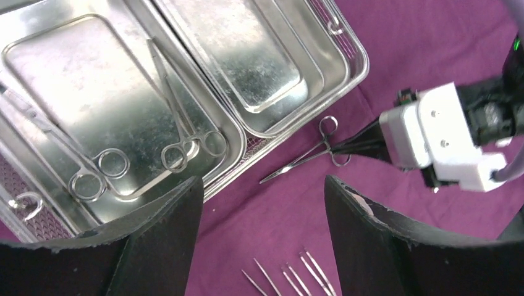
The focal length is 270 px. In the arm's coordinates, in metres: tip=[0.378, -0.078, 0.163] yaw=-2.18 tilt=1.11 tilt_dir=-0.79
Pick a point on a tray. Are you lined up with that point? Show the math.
Tray: pixel (79, 39)
Where the gripper would land if lowered vertically: (218, 191)
Gap right in the image ≈ -0.142 m
Gap up in the image ≈ 0.144 m
Image right, in the arm's axes = (cos(yaw), sin(yaw)) = (cos(-2.18), sin(-2.18)) = (-0.572, -0.820)
Image up, in the arm's axes = (-sin(yaw), cos(yaw)) = (0.820, -0.572)
Move = gap right × image right + gap up × image up = -0.142 × (-0.572, -0.820) + 0.144 × (0.820, -0.572) = (0.199, 0.034) m
Target = tip + move = (0.378, -0.078) + (0.199, 0.034) = (0.577, -0.044) m
Length of the move = √(0.199² + 0.034²) = 0.202 m
Lined up (within 0.02 m)? 0.202 ≥ 0.02, so no
